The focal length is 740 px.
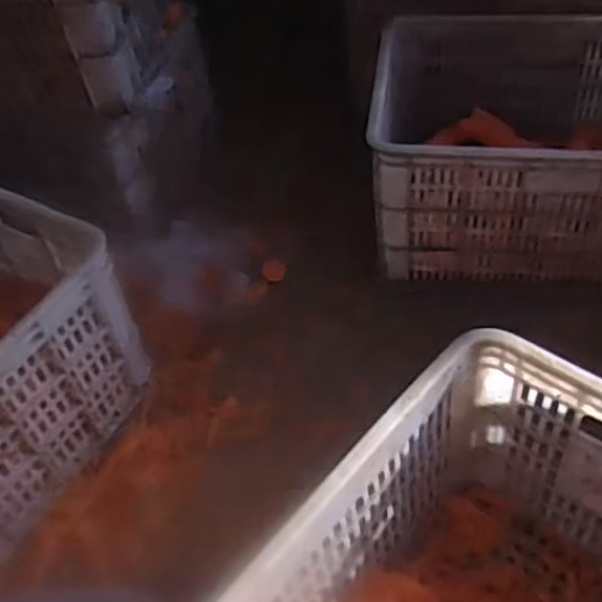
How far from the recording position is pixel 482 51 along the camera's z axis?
1.22 meters

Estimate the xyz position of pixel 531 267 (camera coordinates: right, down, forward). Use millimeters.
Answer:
(345, -49, 1091)

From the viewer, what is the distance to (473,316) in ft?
3.75

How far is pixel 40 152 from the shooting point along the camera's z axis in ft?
3.56

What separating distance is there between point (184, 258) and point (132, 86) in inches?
10.54

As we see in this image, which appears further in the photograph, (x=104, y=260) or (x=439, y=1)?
(x=439, y=1)

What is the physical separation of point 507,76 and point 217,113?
0.56 meters

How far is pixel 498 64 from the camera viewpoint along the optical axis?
1230 millimetres

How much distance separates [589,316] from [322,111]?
0.61m

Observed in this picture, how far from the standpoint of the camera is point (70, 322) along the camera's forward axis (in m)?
0.89

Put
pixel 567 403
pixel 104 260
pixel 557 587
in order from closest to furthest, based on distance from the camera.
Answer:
pixel 567 403 < pixel 557 587 < pixel 104 260

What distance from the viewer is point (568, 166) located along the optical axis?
962 millimetres

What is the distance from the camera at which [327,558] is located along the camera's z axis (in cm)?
65.8

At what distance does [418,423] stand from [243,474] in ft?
1.07

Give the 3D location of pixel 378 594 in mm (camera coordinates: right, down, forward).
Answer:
(81, 306, 752)

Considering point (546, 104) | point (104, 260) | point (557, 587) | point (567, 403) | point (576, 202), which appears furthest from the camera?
point (546, 104)

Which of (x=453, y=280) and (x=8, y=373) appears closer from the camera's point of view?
(x=8, y=373)

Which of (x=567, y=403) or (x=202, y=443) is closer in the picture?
(x=567, y=403)

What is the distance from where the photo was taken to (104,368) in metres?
0.98

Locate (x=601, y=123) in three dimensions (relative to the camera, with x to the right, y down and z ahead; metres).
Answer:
(0.483, -0.284, 1.173)

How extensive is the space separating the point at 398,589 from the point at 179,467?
350 millimetres

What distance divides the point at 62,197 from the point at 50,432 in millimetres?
365

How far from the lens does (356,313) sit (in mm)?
1121
